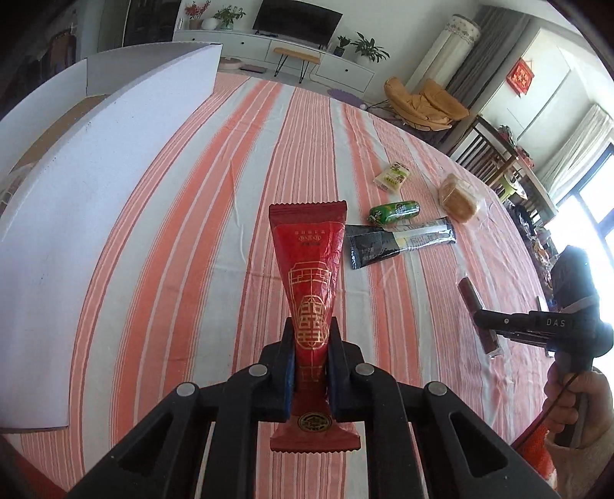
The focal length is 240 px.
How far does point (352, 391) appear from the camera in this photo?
72mm

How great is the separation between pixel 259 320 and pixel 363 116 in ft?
1.651

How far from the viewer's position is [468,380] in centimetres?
19.6

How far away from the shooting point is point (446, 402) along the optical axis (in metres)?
0.058

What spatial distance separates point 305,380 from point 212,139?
28.2cm

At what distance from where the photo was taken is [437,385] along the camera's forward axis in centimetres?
6.7

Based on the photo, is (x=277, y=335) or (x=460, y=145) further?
(x=460, y=145)

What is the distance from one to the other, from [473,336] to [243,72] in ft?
8.352

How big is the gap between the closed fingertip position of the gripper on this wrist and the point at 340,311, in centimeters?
6.5

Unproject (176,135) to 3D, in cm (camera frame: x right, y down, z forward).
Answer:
(-16.8, -16.1, 23.0)

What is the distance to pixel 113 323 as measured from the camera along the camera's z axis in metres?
0.119

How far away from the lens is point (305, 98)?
0.409 metres

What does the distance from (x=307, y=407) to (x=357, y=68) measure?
2836 millimetres

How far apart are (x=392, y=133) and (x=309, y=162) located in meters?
0.324

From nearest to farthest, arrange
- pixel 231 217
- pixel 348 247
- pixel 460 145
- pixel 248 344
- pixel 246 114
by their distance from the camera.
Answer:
1. pixel 248 344
2. pixel 231 217
3. pixel 348 247
4. pixel 246 114
5. pixel 460 145

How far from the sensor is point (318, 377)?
0.296 ft

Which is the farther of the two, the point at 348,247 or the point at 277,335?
the point at 348,247

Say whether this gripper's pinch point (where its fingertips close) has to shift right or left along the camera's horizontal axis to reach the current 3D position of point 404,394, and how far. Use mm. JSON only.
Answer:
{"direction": "right", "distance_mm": 34}

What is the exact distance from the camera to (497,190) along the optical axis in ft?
4.891

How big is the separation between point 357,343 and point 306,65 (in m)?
2.685

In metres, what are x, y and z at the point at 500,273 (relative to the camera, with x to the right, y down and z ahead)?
(0.365, 0.019, 0.343)

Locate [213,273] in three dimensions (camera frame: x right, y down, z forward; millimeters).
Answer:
(-73, 7, 168)

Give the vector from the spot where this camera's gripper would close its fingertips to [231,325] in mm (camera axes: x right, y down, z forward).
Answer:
(-54, 8, 24)

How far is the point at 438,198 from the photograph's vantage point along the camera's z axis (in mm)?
372

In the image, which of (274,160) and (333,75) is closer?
(274,160)

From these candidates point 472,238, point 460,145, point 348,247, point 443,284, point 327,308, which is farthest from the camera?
point 460,145

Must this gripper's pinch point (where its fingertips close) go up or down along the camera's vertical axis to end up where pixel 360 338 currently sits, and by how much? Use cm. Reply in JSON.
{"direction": "down", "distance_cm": 2.6}
